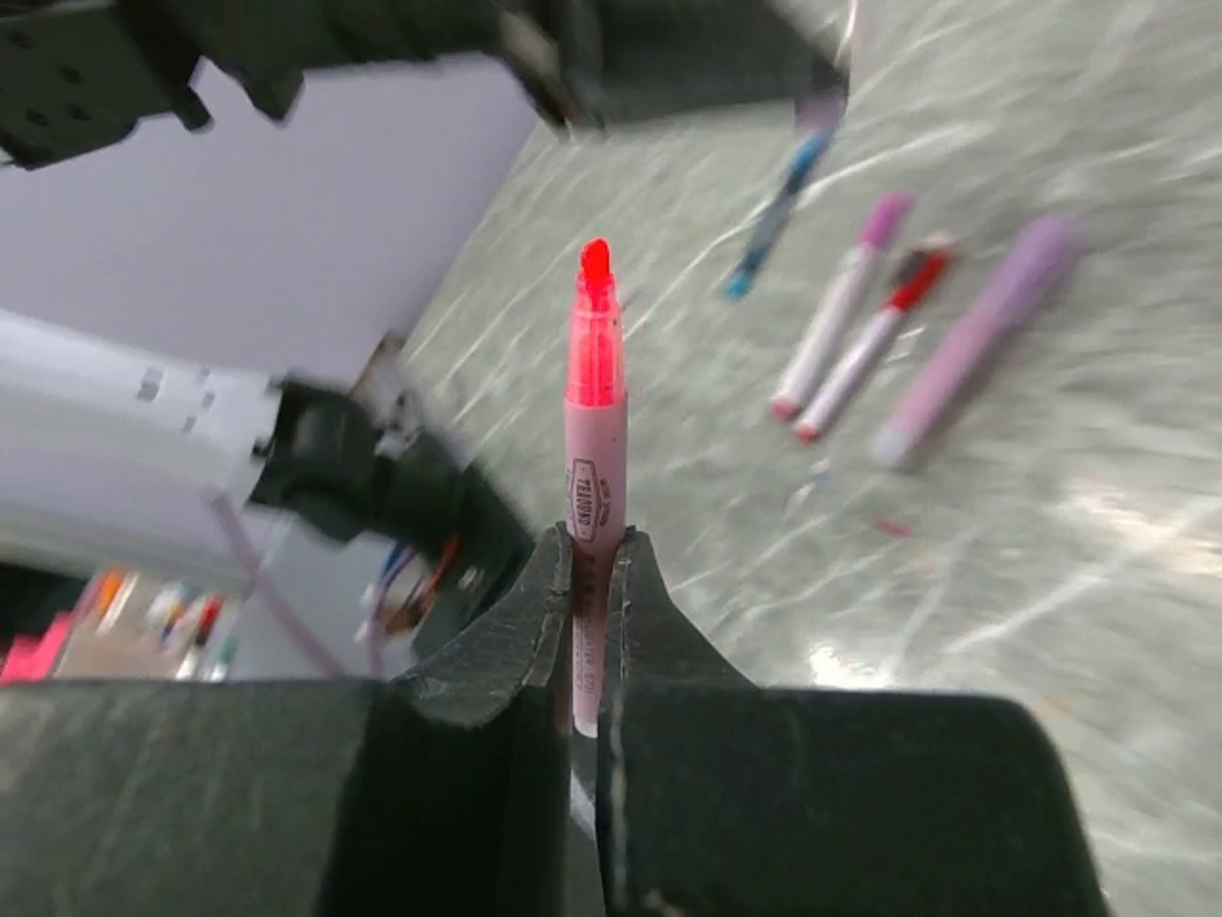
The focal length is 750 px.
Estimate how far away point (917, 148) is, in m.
0.375
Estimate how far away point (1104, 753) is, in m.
0.234
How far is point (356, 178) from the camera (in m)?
0.688
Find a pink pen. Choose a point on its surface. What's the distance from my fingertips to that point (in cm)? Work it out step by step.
Where the fingertips would meet: at (598, 547), depth ≈ 14.9 cm
Pink pen: at (1041, 258), depth ≈ 28.9 cm
Forward = object depth - fingertip depth = 28.9 - 14.9 = 14.0 cm
Right of the fingertips ≈ 16.7 cm
Down from the fingertips ≈ -9.5 cm
Distance = √(forward² + right² + down²) = √(14.0² + 16.7² + (-9.5)²) = 23.8 cm
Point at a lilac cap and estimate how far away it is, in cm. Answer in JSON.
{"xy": [892, 209], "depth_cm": 36.6}
